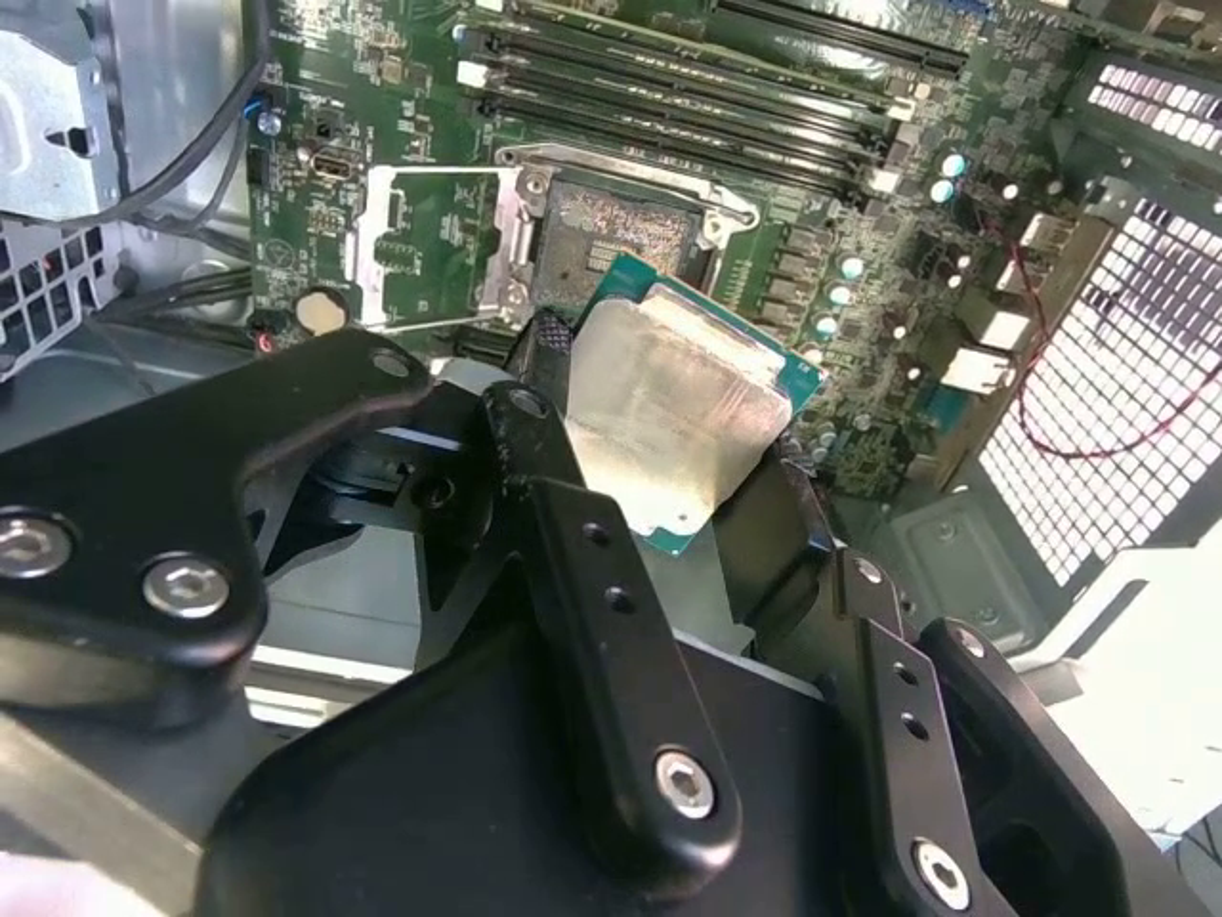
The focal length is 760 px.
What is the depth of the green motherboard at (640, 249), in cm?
29.5
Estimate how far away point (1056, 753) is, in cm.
9.1
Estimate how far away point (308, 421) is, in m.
0.09
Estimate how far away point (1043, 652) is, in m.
0.24
